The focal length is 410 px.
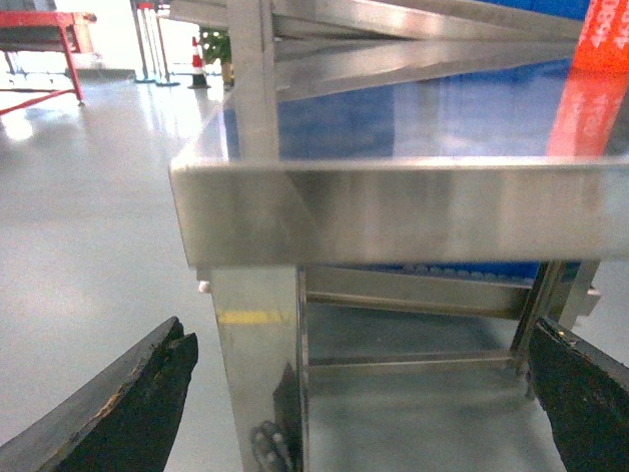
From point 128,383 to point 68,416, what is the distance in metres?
0.010

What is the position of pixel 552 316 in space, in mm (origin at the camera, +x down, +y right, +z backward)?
(173, 511, -849)

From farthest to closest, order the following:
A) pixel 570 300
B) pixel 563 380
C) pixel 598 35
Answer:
pixel 570 300 > pixel 598 35 > pixel 563 380

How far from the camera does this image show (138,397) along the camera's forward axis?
76mm

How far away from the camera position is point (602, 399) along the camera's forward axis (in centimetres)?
7.5

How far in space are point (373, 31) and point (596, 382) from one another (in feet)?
2.293

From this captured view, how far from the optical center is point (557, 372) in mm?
88

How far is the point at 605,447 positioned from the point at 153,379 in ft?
0.292

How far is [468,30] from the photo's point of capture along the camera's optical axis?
0.663 m

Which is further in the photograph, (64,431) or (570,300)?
(570,300)

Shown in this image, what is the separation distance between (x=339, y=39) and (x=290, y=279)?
0.618 metres

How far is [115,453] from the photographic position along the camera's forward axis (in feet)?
0.231

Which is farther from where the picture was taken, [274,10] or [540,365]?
[274,10]

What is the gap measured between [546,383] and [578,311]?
89.0 centimetres

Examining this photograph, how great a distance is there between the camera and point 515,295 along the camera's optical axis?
959mm

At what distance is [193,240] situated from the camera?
161 mm

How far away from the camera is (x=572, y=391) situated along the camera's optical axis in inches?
3.26

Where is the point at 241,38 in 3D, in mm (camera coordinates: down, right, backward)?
(-313, -115, -645)

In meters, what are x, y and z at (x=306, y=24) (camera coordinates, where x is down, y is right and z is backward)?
(-0.347, -0.013, -0.665)

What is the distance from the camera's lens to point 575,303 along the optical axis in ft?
2.648

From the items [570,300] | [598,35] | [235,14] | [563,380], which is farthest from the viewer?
[570,300]
